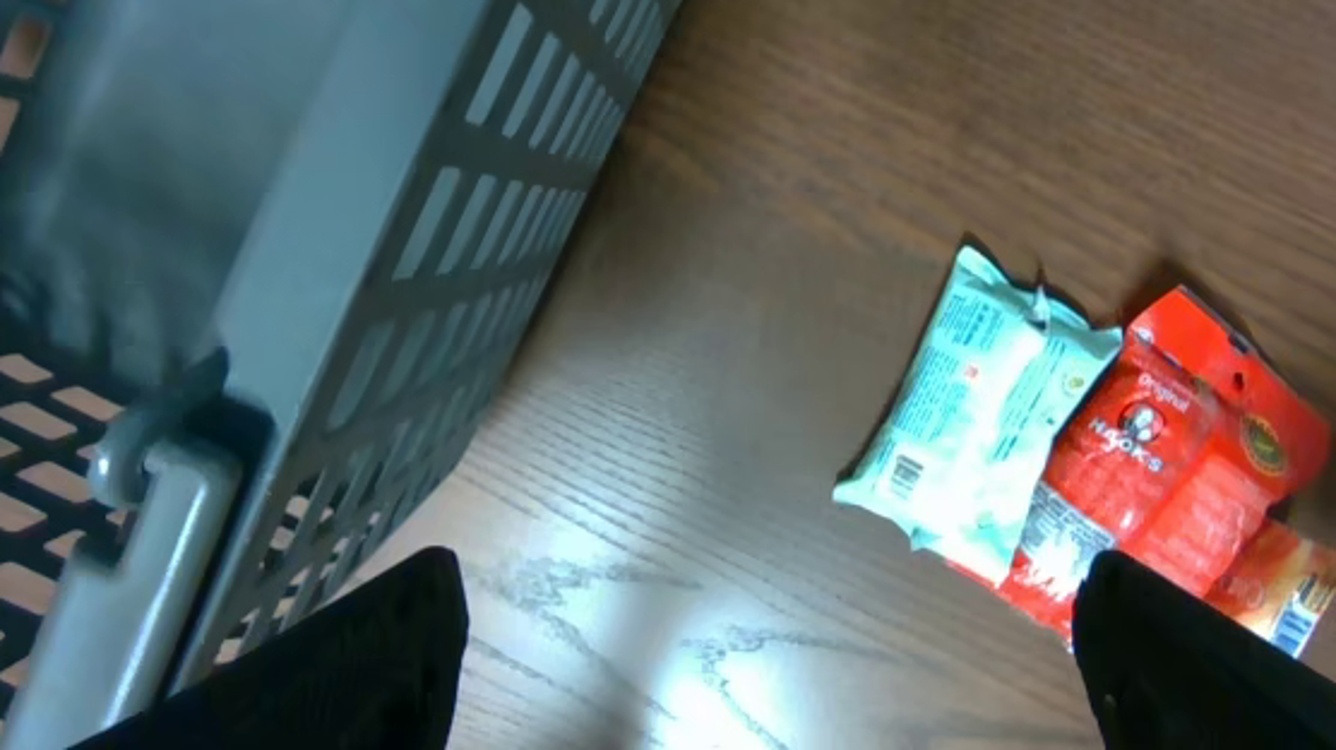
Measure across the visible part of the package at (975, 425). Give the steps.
Real size ≈ 12.9 cm
Endpoints: (914, 544), (1044, 295)
Apparent size = √((1044 - 914)² + (544 - 295)²) = 281 px
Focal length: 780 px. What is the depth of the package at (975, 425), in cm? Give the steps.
Distance = focal length × real size / apparent size = 780 × 12.9 / 281 = 35.8 cm
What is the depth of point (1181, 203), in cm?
36.4
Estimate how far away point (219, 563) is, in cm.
10.5
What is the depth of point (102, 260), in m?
0.35
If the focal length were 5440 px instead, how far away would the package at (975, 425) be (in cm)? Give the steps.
Distance = focal length × real size / apparent size = 5440 × 12.9 / 281 = 249.7 cm
